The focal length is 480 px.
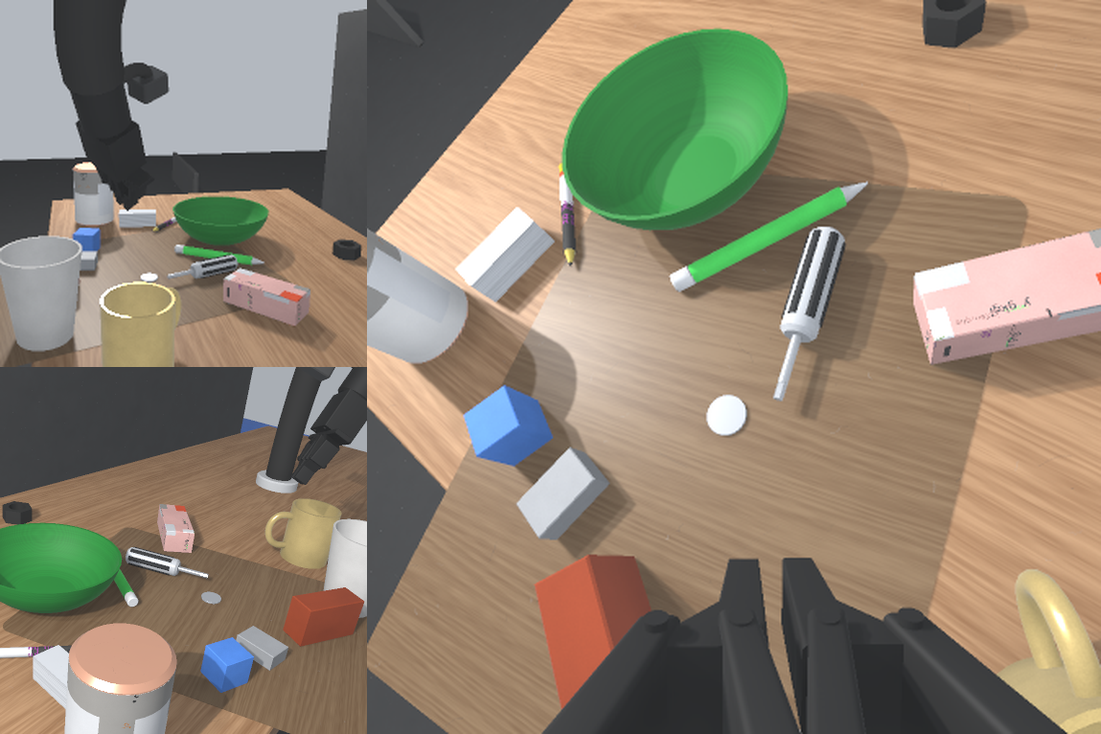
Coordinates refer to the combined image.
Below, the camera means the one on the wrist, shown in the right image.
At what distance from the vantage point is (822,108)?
36.6 centimetres

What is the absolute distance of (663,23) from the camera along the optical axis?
46.8cm

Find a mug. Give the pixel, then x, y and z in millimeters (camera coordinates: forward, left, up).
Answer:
[1100,700], at (141, -110, -100)

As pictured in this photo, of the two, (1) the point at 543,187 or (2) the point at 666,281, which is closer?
(2) the point at 666,281

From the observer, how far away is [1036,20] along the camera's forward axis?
336 millimetres

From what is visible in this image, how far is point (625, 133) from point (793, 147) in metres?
0.137

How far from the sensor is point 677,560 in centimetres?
27.3

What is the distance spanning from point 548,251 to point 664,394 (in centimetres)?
17.6

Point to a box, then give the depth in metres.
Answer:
(1036, 294), 0.233 metres

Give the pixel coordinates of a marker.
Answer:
(764, 237)

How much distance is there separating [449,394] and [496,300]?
3.23 inches

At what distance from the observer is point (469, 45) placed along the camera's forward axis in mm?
2117

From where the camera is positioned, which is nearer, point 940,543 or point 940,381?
point 940,543

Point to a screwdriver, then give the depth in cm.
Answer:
(809, 294), 28.4 cm

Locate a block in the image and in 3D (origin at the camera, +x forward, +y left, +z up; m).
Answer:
(588,615), at (0.227, 0.069, -0.118)

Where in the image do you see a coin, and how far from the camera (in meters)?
(727, 415), 0.295 meters

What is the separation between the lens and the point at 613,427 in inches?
12.53

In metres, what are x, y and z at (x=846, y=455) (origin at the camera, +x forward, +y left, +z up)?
(0.266, -0.063, -0.050)

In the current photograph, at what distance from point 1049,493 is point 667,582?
204 millimetres

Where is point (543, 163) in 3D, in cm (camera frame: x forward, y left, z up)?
(44.5, 17.3, 18.4)

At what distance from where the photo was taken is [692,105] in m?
0.390

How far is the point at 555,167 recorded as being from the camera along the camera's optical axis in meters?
0.438
